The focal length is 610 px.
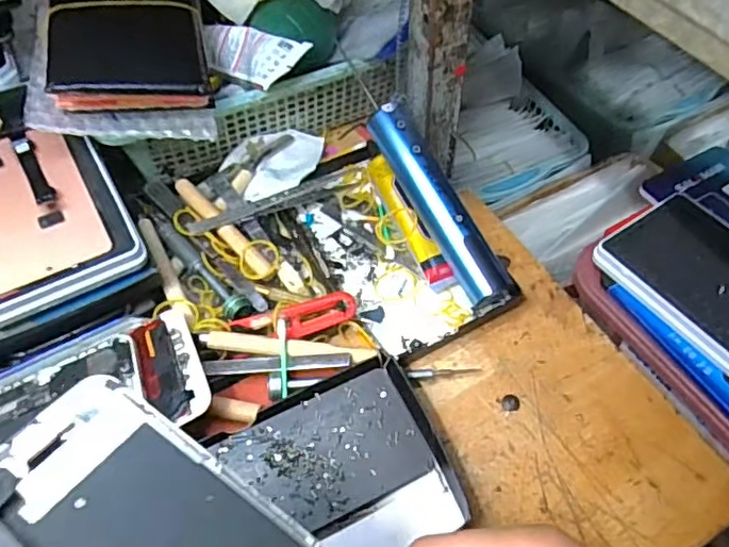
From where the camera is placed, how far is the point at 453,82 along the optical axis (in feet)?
1.329

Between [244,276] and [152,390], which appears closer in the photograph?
[152,390]

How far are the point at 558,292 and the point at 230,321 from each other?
0.716 feet

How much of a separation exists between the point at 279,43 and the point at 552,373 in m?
0.286

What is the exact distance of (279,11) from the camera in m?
0.447

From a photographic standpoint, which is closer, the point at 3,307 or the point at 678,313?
the point at 3,307

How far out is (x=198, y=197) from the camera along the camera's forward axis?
0.432 metres

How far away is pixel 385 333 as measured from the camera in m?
0.395

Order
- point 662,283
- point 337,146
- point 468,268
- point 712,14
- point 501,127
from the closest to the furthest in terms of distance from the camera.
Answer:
point 712,14 < point 468,268 < point 662,283 < point 337,146 < point 501,127

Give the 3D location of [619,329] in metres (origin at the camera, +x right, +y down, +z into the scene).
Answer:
(0.187, 0.041, 0.434)

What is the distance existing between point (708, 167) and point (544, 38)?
29.8 centimetres

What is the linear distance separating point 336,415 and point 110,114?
23.5 cm

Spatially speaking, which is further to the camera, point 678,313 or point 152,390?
point 678,313

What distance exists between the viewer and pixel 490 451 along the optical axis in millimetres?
349

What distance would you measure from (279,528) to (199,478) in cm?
3.3

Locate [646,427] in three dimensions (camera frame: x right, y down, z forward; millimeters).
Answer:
(168, 91, 352)

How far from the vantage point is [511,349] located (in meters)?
0.387

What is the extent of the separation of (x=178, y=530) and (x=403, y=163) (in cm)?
27.5

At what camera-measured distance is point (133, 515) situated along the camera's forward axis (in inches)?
8.23

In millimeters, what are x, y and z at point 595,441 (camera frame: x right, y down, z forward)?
(135, 98, 348)

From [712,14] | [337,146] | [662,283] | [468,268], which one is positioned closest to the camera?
[712,14]

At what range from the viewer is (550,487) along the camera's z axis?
0.334 meters

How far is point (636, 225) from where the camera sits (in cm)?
44.8
